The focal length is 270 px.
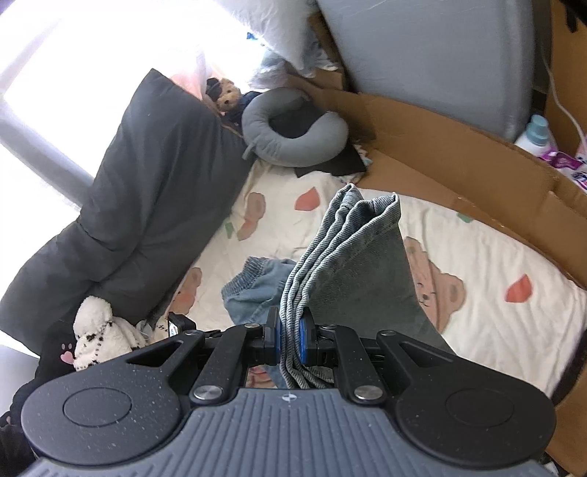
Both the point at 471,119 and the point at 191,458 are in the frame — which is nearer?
the point at 191,458

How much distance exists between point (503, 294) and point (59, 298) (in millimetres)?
1209

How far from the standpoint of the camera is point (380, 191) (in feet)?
2.254

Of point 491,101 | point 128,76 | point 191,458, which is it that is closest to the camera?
point 191,458

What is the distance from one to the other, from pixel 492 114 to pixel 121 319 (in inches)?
43.86

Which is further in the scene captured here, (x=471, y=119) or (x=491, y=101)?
(x=471, y=119)

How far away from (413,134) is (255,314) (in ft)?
1.919

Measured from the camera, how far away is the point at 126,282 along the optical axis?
0.752 metres

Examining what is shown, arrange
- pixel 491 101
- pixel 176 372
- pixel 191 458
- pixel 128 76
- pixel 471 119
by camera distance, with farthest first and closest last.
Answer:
pixel 128 76 > pixel 471 119 > pixel 491 101 > pixel 176 372 > pixel 191 458

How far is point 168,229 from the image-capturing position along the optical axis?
76.4 cm

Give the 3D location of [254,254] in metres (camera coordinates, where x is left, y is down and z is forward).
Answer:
(0.100, 0.008, 0.761)

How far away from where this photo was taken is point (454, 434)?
38 millimetres

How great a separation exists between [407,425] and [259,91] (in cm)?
92.5

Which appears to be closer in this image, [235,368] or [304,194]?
[235,368]

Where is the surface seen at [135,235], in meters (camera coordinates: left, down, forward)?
(0.461, -0.048, 0.716)

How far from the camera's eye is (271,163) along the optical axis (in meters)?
0.798

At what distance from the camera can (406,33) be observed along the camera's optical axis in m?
0.374

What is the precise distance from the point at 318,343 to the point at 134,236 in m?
0.784

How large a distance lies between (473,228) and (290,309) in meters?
0.599

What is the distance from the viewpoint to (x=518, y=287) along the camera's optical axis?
430 millimetres

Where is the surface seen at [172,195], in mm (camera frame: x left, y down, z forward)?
(341, -160, 725)

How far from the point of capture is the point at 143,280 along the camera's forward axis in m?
0.775

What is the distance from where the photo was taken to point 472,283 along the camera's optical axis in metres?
0.490
